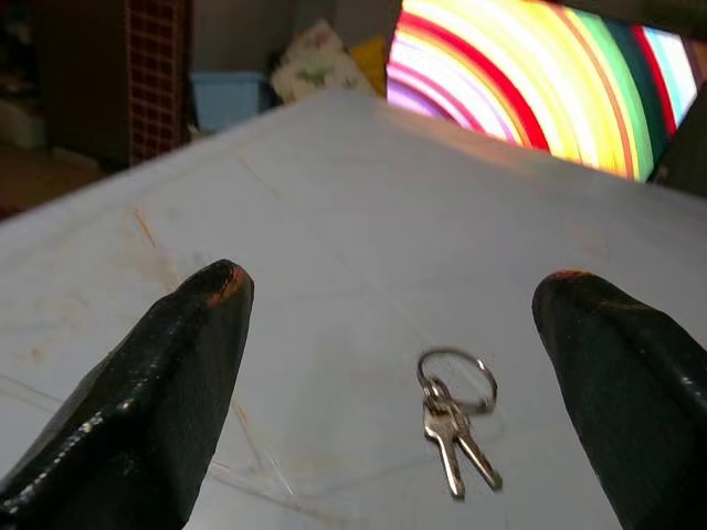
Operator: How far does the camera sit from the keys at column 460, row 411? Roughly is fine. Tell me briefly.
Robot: It's roughly 20 cm from the lens.
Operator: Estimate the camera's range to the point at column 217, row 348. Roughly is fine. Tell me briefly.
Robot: Its depth is about 8 cm.
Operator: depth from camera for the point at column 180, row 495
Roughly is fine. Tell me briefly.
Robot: Around 7 cm.
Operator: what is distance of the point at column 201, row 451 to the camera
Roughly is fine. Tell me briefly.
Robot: Roughly 8 cm from the viewpoint.
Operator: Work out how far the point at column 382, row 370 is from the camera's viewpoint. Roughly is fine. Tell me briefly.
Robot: Close to 21 cm.
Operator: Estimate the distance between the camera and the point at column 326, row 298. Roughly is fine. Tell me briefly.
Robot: The depth is 24 cm.
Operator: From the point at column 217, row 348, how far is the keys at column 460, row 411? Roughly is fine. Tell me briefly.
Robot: It's about 15 cm.
